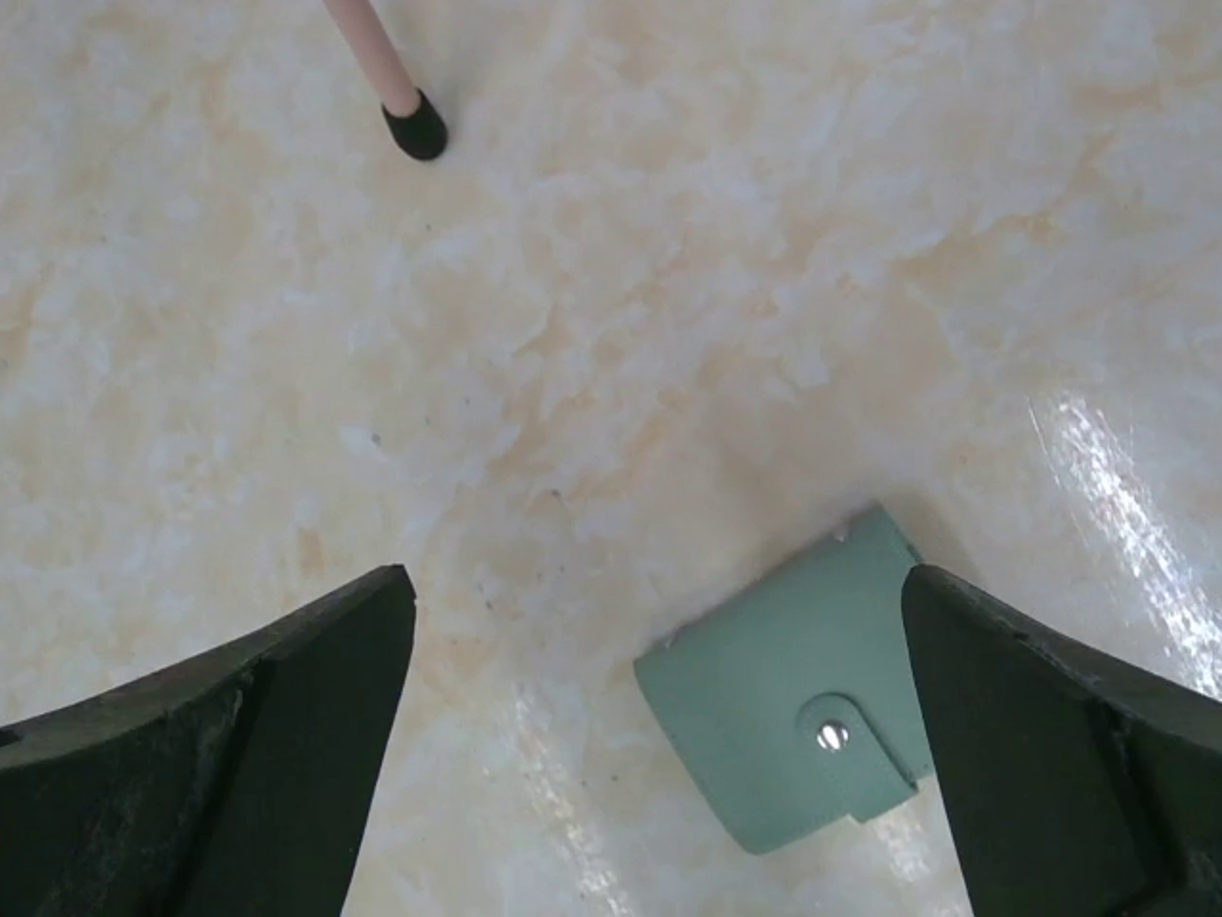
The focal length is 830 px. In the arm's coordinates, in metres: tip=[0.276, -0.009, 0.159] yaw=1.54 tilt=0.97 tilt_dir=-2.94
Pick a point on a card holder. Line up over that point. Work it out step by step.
Card holder: pixel (791, 705)
Going straight down, the gripper lands at: (798, 547)
Error right in the image ~ 0.000 m
Error up in the image ~ -0.052 m
Image right, in the arm's axes = (cos(yaw), sin(yaw)) = (cos(1.54), sin(1.54)) = (0.031, 1.000)
Image up, in the arm's axes = (-sin(yaw), cos(yaw)) = (-1.000, 0.031)
Move = error right * image right + error up * image up = 0.000 * (0.031, 1.000) + (-0.052) * (-1.000, 0.031) = (0.052, -0.002) m
Target = tip + move = (0.276, -0.009) + (0.052, -0.002) = (0.328, -0.011) m
Length of the move = sqrt(0.052**2 + (-0.002)**2) = 0.052 m
Lined up already (within 0.02 m)? 0.052 >= 0.02, so no
